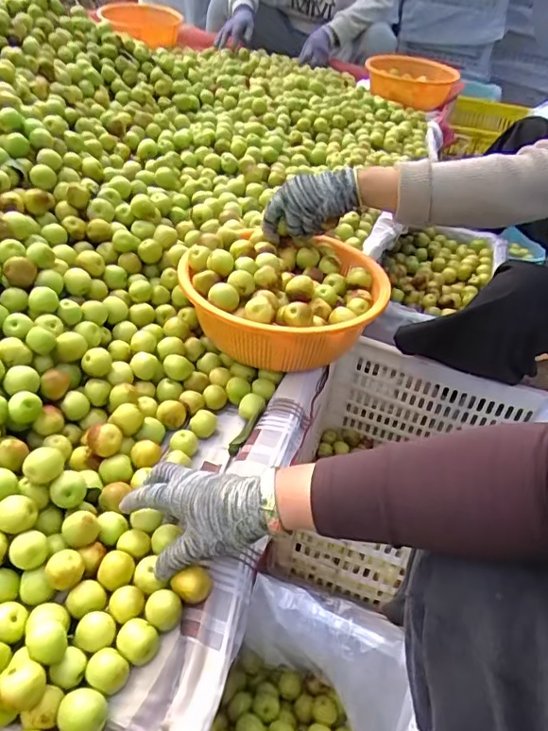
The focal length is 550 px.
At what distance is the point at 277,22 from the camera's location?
2.30m

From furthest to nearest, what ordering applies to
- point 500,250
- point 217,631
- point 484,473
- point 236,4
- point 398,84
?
1. point 236,4
2. point 398,84
3. point 500,250
4. point 217,631
5. point 484,473

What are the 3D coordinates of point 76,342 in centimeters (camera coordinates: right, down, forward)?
(-22.9, -2.7, 63.5)

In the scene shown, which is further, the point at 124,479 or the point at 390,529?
the point at 124,479

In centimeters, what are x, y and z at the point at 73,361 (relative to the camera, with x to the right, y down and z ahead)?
(-23.4, -0.5, 63.9)

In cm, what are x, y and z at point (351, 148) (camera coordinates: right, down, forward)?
(17.3, -48.6, 123.0)

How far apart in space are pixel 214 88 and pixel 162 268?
0.84 metres

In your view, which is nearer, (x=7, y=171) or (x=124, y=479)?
(x=124, y=479)

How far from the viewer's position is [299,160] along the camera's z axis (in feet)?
3.55

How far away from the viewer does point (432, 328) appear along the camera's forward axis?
0.84 meters

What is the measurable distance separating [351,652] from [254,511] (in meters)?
0.29

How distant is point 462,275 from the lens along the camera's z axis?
120.2 centimetres

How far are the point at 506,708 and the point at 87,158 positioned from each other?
87.0cm

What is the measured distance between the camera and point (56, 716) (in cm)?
41.7

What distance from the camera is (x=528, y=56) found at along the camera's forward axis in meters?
2.42

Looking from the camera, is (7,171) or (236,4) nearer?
(7,171)

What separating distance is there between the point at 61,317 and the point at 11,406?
0.14 metres

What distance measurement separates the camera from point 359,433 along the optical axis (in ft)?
3.53

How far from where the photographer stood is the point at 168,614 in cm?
47.2

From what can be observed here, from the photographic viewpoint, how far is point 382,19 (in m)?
2.02

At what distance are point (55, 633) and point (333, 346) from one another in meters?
0.40

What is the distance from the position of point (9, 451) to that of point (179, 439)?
0.17 metres

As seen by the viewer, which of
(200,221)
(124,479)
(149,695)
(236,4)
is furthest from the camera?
(236,4)
